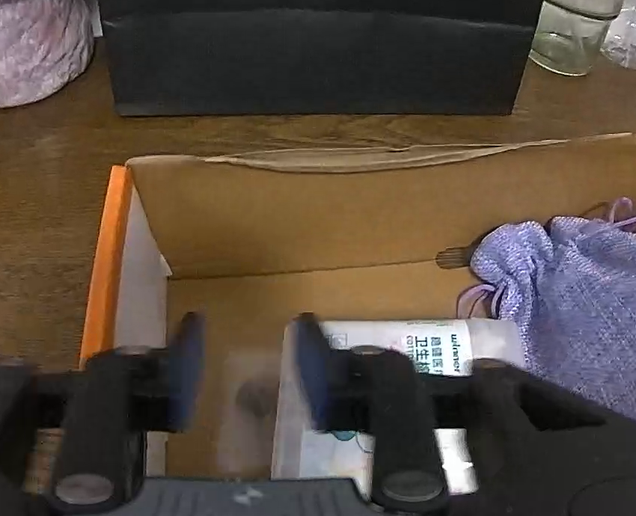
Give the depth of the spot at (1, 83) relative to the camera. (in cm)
~30.8 centimetres.
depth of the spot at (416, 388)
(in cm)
~9.3 centimetres.
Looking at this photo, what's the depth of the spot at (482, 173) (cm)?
~22.5 centimetres.
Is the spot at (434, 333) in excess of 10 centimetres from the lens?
Yes.
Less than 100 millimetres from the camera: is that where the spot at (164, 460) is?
No.
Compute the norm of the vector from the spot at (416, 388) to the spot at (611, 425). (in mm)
~34 millimetres.
